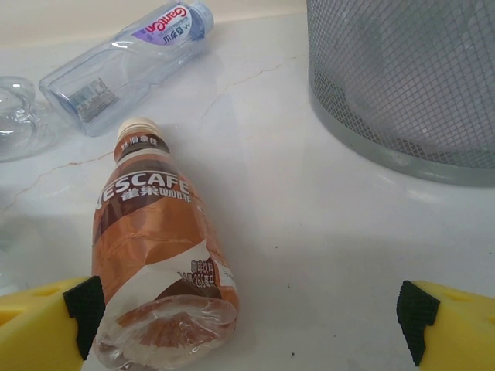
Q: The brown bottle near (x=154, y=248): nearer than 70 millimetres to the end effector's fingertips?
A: yes
